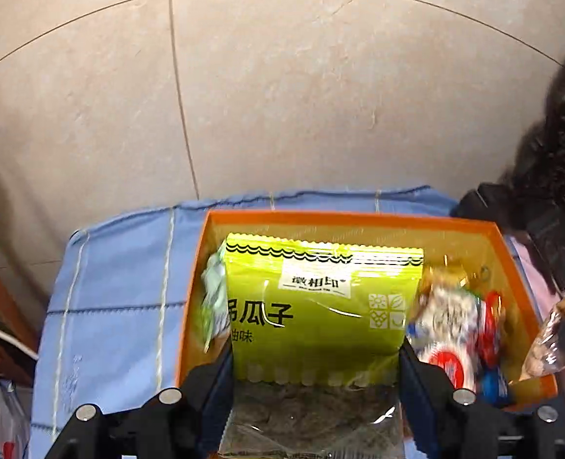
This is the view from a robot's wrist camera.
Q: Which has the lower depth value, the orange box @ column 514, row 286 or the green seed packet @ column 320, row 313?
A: That's the green seed packet.
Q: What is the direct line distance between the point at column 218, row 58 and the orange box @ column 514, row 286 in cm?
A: It comes to 39.2 centimetres.
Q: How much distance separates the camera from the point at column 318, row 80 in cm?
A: Around 30.1 centimetres.
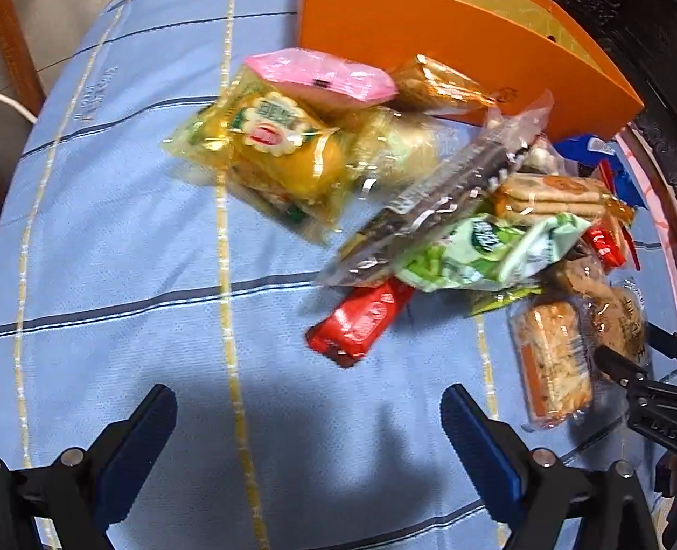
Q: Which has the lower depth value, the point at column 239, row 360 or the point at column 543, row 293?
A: That's the point at column 239, row 360.
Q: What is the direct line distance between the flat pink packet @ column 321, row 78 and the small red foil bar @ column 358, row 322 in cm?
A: It comes to 13.0 centimetres.
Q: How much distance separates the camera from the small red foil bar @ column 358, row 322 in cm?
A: Around 17.3 centimetres.
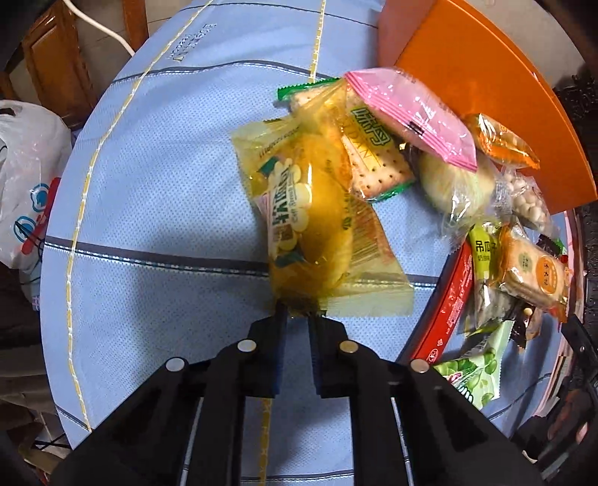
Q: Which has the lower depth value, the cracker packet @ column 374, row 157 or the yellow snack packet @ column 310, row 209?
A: That's the yellow snack packet.
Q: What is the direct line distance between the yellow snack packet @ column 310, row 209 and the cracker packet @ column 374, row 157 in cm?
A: It comes to 7.2 centimetres.
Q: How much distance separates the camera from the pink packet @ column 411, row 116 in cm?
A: Around 8.9 centimetres.
